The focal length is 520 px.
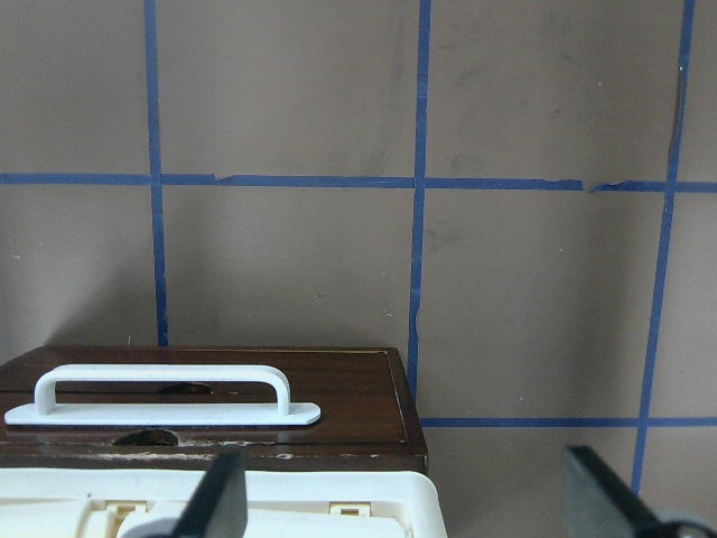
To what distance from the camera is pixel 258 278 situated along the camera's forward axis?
0.495 metres

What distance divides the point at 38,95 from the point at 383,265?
0.348 m

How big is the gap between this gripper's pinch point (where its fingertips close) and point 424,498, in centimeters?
13.9

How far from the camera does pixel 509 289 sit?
0.503 m

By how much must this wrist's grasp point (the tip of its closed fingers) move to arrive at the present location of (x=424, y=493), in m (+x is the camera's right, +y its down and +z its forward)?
(0.022, 0.065, 0.124)

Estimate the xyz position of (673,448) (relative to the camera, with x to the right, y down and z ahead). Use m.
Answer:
(0.320, 0.190, 0.535)

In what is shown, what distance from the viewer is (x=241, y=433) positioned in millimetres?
328

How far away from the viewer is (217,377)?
13.27 inches

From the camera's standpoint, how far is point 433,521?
10.44 inches

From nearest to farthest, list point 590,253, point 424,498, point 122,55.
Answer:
point 424,498 → point 122,55 → point 590,253

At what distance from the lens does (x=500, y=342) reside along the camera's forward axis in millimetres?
511

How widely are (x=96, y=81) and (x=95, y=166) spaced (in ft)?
0.248

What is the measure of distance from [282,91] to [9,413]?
328 mm

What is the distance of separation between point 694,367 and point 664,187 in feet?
0.607

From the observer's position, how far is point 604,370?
0.519 m

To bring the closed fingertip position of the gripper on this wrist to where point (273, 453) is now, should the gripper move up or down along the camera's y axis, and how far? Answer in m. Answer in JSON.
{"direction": "down", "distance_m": 0.050}

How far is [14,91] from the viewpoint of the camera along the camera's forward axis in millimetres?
462

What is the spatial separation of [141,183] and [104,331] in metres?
0.149

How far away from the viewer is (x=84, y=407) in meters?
0.353

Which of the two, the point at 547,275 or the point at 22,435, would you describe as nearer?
the point at 22,435

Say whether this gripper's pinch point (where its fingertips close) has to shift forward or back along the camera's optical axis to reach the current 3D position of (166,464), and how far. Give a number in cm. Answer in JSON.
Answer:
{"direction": "forward", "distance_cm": 13.9}

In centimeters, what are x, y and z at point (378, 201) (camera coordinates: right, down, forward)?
(1.2, -6.1, 48.6)

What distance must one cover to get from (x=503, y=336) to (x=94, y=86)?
0.446m

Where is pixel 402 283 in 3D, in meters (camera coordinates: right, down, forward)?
(0.036, 0.017, 0.499)

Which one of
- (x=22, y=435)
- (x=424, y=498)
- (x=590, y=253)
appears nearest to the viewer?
(x=424, y=498)

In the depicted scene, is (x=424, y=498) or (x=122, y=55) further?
(x=122, y=55)

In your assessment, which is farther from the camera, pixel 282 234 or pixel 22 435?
pixel 282 234
